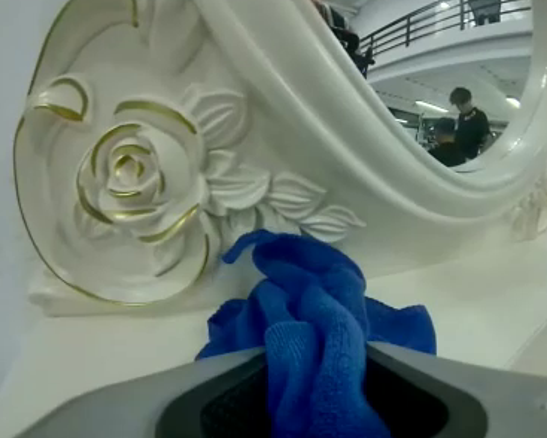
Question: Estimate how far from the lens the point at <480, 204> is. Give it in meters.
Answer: I'd say 0.151 m.

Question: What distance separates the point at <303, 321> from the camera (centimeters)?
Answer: Looks like 9.8 cm.

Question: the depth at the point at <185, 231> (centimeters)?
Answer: Around 12.4 cm.

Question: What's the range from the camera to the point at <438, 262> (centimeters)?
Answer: That's 19.2 cm.

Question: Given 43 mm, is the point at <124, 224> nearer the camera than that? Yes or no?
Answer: no

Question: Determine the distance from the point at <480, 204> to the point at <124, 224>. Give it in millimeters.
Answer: 264 mm or so.

